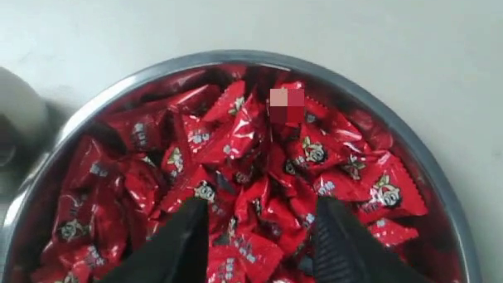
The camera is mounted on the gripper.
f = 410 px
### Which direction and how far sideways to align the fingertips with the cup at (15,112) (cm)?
left: 12.6 centimetres

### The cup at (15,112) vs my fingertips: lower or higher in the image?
higher

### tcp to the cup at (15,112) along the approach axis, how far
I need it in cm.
roughly 9.9 centimetres

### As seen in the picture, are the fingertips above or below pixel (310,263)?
above

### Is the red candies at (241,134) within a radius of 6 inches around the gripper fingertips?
yes

